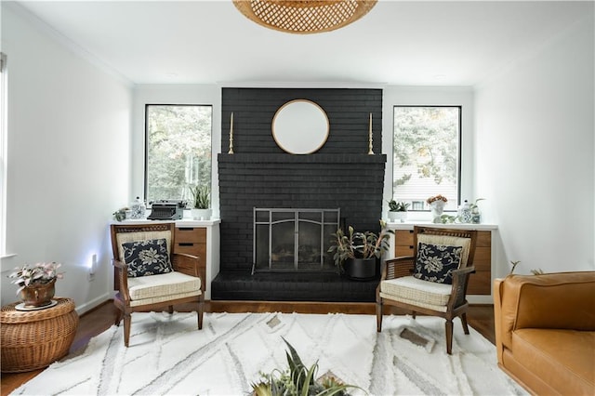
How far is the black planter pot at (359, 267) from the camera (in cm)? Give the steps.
Endpoints: (344, 268), (377, 268)
Physical size ~ 37.1 cm
Size in pixels = 377 - 344 = 33 px
Focal length ~ 370 px
Distance from the camera = focal length * physical size / size in pixels = 370 * 37.1 / 33 = 416.0 cm
